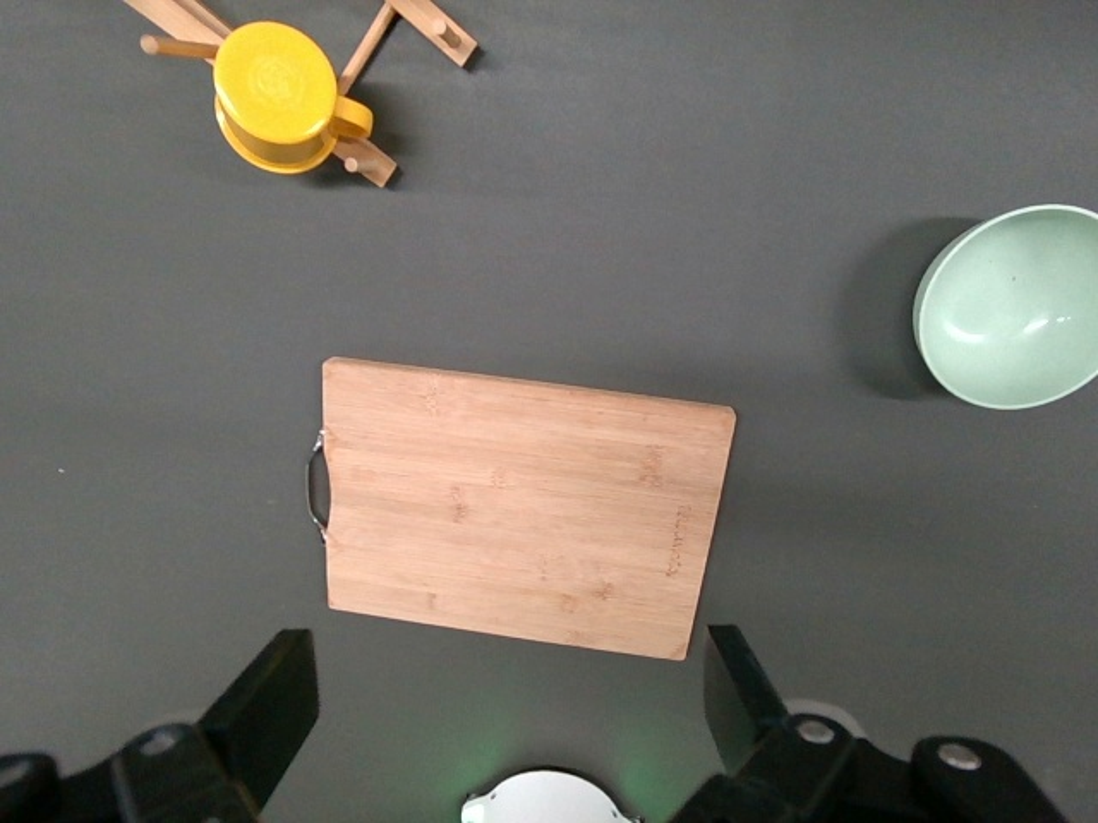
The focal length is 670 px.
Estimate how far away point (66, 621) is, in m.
0.66
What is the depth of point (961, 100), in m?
0.44
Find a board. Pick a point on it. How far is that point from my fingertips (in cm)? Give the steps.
Where the fingertips would meet: pixel (512, 669), depth ≈ 16.4 cm
Board: pixel (505, 506), depth ≈ 56.0 cm
Forward = object depth - fingertip depth = 56.0 - 16.4 = 39.6 cm
Right of the fingertips ≈ -3.1 cm
Down from the fingertips ≈ 1.2 cm
Total distance = √(forward² + right² + down²) = √(39.6² + (-3.1)² + 1.2²) = 39.7 cm
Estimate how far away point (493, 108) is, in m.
0.47
